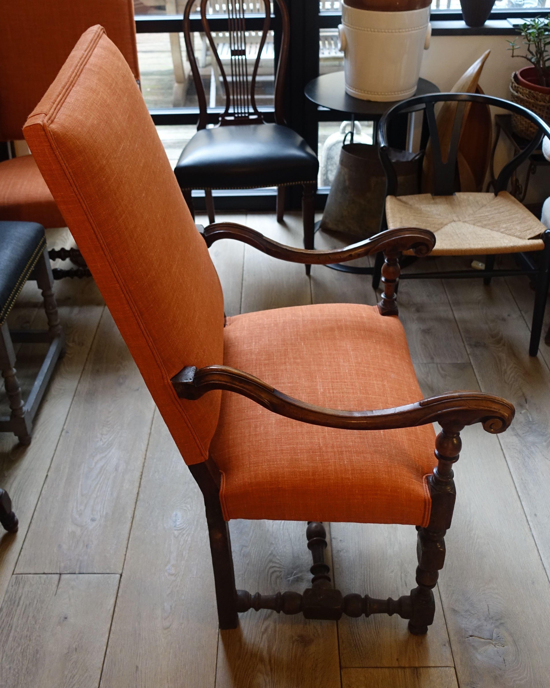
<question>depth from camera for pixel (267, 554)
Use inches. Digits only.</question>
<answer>77.0</answer>
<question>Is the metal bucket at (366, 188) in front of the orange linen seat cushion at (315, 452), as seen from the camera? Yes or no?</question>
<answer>No.</answer>
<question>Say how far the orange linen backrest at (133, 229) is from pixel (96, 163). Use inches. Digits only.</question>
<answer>4.6</answer>
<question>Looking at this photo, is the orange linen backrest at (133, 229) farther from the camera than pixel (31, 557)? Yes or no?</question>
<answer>No.</answer>
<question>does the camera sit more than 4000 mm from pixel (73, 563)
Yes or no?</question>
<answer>No.</answer>
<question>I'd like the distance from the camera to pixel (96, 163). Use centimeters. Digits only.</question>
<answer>131.8</answer>
